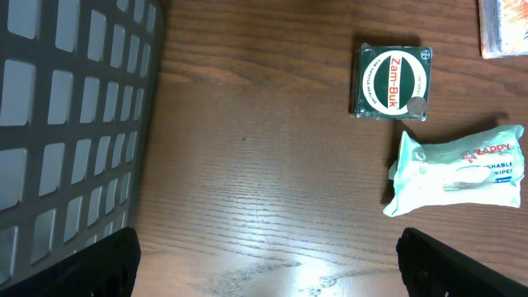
alignment offset from the gripper axis to the green tin at pixel <389, 82>: Right by 11 cm / up by 2 cm.
gap fingertips the wipes pack at pixel <458, 168>: 21 cm.
the green tin at pixel <389, 82> offset from the jaw tips along pointing direction: 16 cm.
